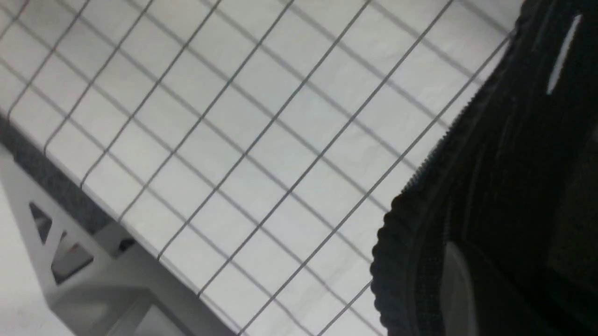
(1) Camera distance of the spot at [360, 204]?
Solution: Around 31.9 cm.
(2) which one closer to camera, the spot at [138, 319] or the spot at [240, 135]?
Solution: Going with the spot at [240, 135].
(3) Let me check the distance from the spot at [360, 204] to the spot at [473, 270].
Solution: They're about 22.2 cm apart.
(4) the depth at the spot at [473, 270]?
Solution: Looks like 9.7 cm.
